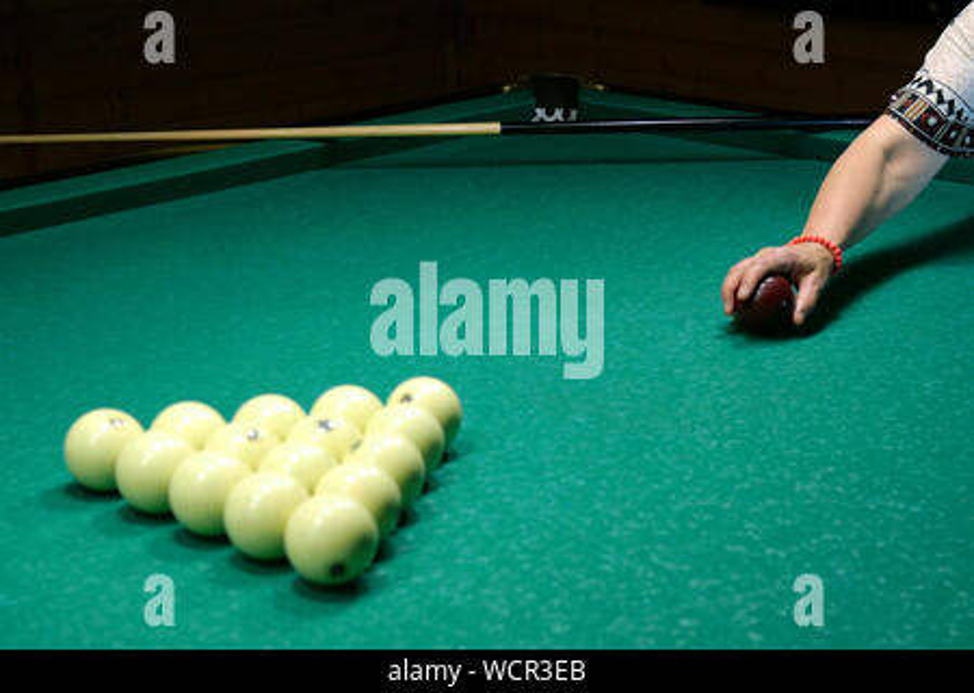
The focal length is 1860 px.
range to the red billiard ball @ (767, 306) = 1.93 m
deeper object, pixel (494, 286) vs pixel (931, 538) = Pixel (494, 286)
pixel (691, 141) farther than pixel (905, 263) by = 0.63 m
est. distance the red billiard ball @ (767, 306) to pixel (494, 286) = 0.34 m
